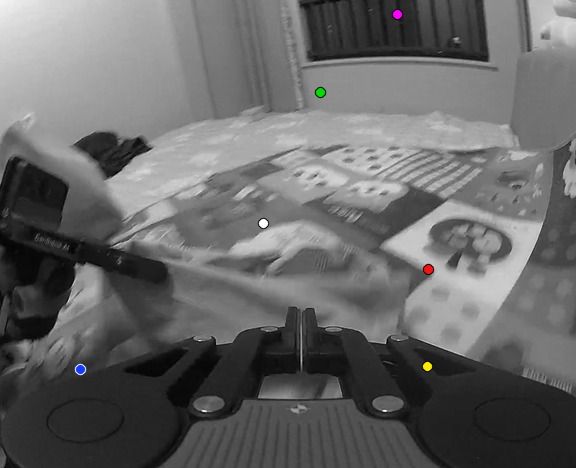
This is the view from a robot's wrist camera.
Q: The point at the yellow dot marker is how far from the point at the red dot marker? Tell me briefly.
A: Roughly 316 mm in a straight line.
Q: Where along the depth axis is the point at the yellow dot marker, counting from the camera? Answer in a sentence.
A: The camera is 67 mm from the point at the yellow dot marker.
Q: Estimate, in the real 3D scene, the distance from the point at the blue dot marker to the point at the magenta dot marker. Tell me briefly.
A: Close to 2428 mm.
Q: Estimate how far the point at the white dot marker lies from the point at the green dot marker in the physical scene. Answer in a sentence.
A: That's roughly 2004 mm.
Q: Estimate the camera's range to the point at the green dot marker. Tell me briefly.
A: Somewhere near 2179 mm.
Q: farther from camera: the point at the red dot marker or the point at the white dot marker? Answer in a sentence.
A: I think the point at the white dot marker.
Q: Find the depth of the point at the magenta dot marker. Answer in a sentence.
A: Its depth is about 1637 mm.
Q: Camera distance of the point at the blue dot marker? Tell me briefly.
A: Estimated at 290 mm.
